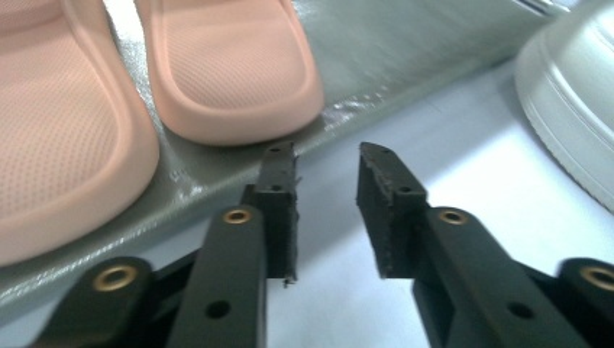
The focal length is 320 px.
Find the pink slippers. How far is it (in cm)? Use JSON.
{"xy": [232, 71], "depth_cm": 15.2}
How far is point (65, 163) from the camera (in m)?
0.114
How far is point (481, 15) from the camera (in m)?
0.270
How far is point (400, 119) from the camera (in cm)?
18.9
